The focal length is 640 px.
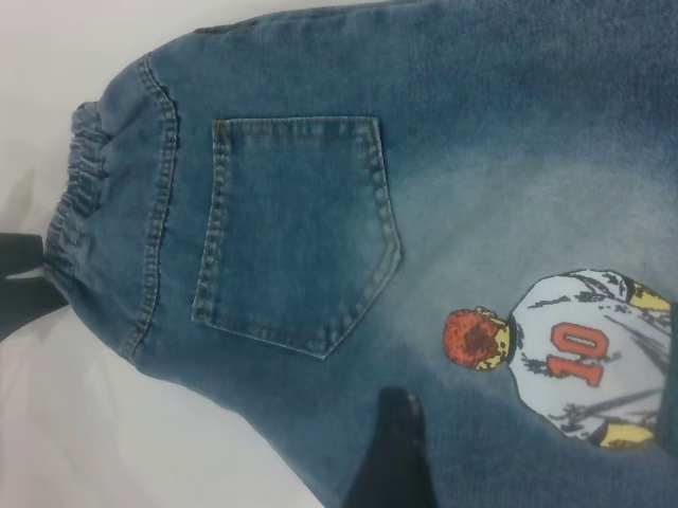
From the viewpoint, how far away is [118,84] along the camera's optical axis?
0.439 metres

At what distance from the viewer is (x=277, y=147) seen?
0.360 m

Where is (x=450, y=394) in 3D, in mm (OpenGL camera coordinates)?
(51, -58, -281)

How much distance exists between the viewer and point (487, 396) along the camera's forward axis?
0.896ft

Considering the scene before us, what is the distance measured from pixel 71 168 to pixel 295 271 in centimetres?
22.9

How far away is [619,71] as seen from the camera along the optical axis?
0.250 meters

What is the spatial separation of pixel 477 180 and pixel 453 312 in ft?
0.194

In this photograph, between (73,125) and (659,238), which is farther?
(73,125)

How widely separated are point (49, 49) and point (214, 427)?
33.6 centimetres

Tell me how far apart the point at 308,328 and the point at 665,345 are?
0.165 meters

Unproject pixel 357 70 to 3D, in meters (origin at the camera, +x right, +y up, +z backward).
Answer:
(0.012, 0.096, -0.325)

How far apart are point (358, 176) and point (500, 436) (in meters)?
0.140

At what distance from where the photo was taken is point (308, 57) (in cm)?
34.4

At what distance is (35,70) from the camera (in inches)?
20.80

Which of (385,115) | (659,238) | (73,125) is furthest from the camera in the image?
(73,125)

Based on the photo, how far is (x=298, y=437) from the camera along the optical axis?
0.334 m

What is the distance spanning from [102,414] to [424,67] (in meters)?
0.321

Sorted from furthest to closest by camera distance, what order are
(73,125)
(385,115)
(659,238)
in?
(73,125) > (385,115) > (659,238)

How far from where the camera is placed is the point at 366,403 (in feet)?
1.007

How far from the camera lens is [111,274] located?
431mm

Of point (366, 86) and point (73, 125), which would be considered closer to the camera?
point (366, 86)

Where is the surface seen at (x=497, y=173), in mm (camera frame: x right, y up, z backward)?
(71, 38, -278)
